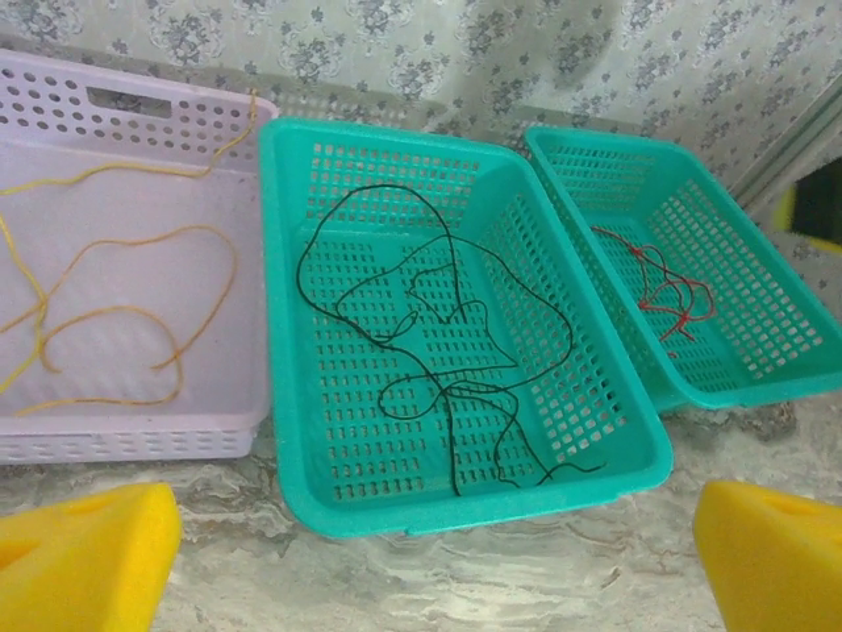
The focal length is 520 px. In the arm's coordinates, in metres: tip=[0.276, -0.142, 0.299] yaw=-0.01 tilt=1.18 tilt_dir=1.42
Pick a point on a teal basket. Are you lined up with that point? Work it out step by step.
Teal basket: pixel (361, 473)
Going straight down, the gripper lands: below the image
Error right in the image ≈ 0.034 m
Error up in the image ≈ 0.127 m
Image right, in the arm's axes = (cos(yaw), sin(yaw)) = (cos(-0.01), sin(-0.01)) = (1.000, -0.010)
Image up, in the arm's axes = (-sin(yaw), cos(yaw)) = (0.010, 1.000)
Move = error right × image right + error up × image up = 0.034 × (1.000, -0.010) + 0.127 × (0.010, 1.000) = (0.035, 0.127) m
Target = tip + move = (0.276, -0.142) + (0.035, 0.127) = (0.311, -0.015) m
Length of the move = √(0.035² + 0.127²) = 0.132 m
Lined up (within 0.02 m)? 0.132 ≥ 0.02, so no
